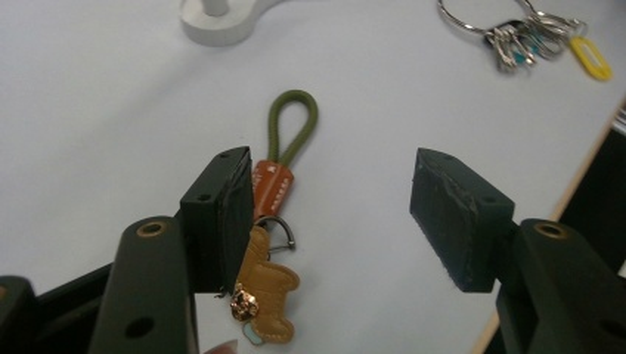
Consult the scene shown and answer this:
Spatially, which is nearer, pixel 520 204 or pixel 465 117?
pixel 520 204

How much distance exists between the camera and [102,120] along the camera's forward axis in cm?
21.6

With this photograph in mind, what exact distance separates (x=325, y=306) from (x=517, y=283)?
0.388ft

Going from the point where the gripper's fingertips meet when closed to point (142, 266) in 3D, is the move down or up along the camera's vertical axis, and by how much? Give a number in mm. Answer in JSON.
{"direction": "down", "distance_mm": 22}

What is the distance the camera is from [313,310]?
0.564ft

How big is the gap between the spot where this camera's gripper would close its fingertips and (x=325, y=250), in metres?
0.09

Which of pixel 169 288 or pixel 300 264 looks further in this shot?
pixel 300 264

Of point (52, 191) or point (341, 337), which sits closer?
point (341, 337)

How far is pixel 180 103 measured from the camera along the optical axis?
226mm

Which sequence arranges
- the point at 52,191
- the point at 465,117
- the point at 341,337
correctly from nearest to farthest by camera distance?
the point at 341,337, the point at 52,191, the point at 465,117

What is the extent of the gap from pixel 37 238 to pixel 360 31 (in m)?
0.27

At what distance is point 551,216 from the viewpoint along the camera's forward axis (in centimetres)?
20.6

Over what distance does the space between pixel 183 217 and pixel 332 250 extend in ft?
0.40

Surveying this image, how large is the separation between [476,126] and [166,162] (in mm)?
217

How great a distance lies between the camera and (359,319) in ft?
0.56

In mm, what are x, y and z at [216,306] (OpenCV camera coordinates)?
(-51, 68, 169)

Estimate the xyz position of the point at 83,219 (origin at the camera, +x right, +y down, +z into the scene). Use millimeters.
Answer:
(-134, 24, 185)

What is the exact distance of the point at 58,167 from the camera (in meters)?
0.20

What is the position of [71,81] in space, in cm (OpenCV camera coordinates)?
(-17.4, -6.9, 22.9)

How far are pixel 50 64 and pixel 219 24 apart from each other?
0.416 ft

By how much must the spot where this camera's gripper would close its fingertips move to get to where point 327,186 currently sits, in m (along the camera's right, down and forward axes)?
(0.004, 0.011, 0.096)

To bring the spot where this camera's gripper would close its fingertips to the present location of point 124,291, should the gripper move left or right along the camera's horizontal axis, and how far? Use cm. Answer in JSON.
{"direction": "left", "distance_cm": 3.9}

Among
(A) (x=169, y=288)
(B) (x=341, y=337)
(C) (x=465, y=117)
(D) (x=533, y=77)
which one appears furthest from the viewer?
(D) (x=533, y=77)

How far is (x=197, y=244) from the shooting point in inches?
3.11

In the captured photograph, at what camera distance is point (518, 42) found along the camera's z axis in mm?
266

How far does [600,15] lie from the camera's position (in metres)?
0.30

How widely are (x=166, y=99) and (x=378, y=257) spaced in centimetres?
18.0
